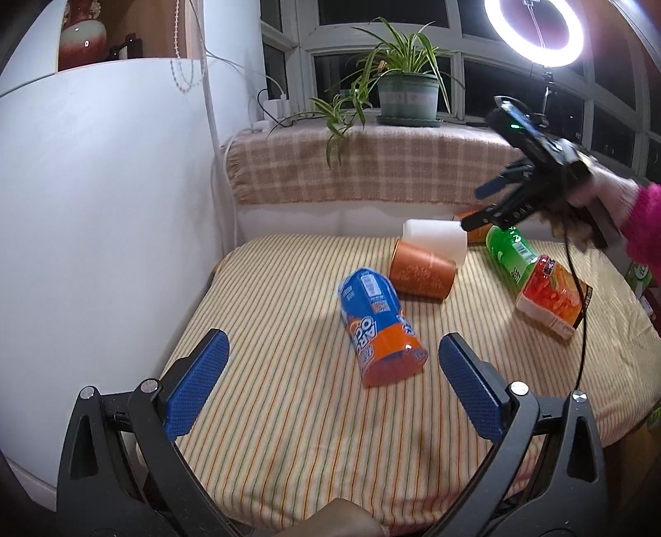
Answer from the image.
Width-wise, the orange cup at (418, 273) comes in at 6 cm.
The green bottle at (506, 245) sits 33 cm from the camera.
